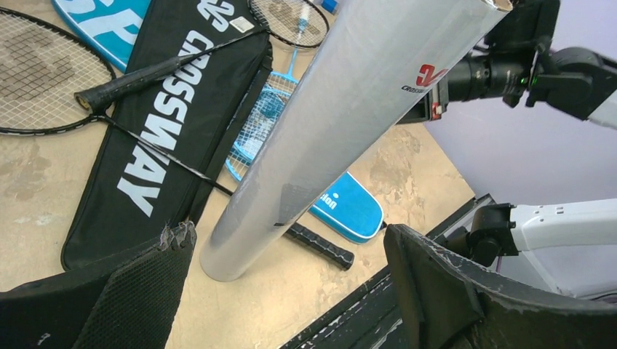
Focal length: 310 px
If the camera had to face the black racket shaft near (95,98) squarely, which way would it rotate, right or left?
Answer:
Left
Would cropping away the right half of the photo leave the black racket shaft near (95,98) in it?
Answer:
Yes
